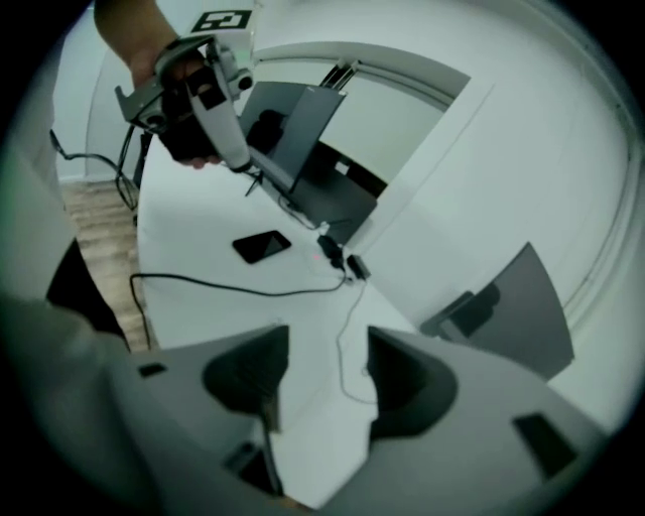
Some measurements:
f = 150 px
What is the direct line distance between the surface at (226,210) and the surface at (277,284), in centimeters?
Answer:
Close to 29.0 cm.
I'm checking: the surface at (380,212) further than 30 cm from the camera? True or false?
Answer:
true
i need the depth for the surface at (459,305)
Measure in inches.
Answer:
13.4 in, roughly.
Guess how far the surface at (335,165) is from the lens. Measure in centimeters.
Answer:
The depth is 84.1 cm.
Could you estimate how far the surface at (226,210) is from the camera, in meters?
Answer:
0.402 m from the camera.
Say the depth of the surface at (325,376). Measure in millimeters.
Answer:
The surface at (325,376) sits about 228 mm away.
